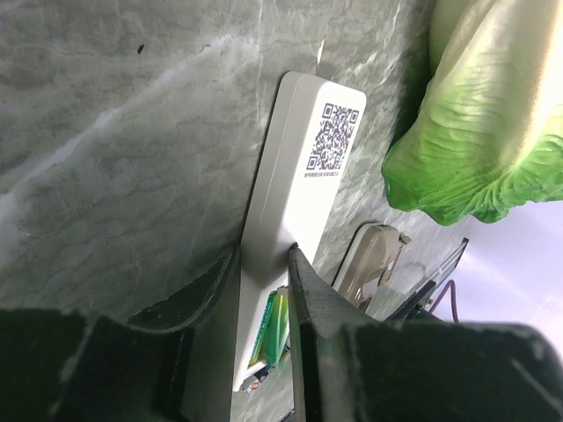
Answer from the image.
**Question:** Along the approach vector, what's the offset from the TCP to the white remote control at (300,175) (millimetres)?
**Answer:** The white remote control at (300,175) is 11 mm ahead.

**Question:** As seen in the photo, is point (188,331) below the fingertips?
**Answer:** Yes.

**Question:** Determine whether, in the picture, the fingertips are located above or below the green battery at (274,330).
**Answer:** In the picture, the fingertips are above the green battery at (274,330).

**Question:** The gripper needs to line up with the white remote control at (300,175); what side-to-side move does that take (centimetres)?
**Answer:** Approximately 1.3 cm to the right.

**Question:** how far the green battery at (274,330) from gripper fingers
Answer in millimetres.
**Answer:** Approximately 45 mm.

